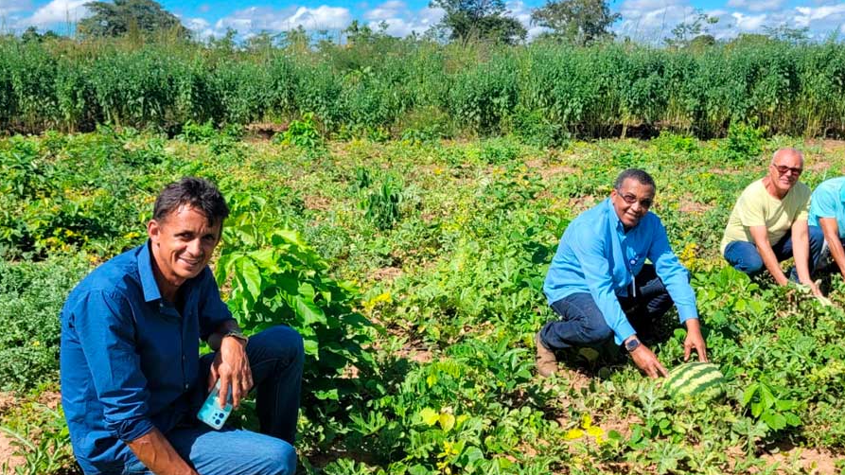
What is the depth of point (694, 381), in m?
4.246
